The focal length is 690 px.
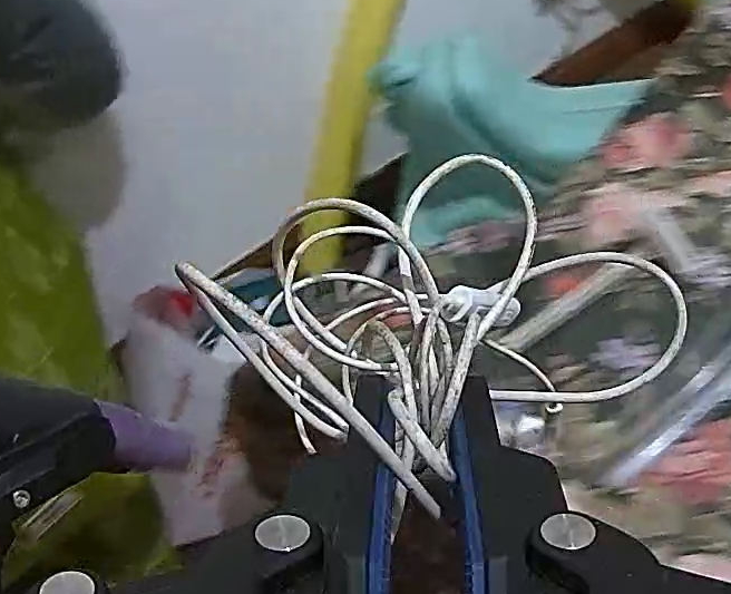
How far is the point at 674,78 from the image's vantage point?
41.0 centimetres

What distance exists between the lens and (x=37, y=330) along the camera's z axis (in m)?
0.519

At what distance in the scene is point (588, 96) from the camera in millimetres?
815

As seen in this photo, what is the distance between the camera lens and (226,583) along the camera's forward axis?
75 mm

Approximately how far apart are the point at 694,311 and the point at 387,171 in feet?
2.599

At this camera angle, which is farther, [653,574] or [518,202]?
[518,202]

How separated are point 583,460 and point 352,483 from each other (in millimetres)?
214

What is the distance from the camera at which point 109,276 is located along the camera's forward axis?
97.7 cm

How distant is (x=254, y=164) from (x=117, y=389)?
450mm

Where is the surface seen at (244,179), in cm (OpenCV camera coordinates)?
(-17.7, -16.8, 98.2)

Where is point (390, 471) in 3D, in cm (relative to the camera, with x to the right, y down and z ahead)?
(0.4, 2.7, 10.5)

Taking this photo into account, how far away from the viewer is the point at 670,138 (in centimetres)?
38.3

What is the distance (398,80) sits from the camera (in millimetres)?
781

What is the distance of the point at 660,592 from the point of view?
0.216 ft

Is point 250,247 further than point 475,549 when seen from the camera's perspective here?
Yes

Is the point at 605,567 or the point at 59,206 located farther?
the point at 59,206

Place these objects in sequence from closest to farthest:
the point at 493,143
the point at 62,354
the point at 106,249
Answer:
1. the point at 62,354
2. the point at 493,143
3. the point at 106,249

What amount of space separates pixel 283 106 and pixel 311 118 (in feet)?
0.164

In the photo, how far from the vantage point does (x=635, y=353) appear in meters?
0.308

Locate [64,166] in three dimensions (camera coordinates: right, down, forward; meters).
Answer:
(-0.401, -0.164, 0.838)

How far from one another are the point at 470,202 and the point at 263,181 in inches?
12.58

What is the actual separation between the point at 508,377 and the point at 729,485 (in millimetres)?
120

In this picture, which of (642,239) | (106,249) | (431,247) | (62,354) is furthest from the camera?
(106,249)
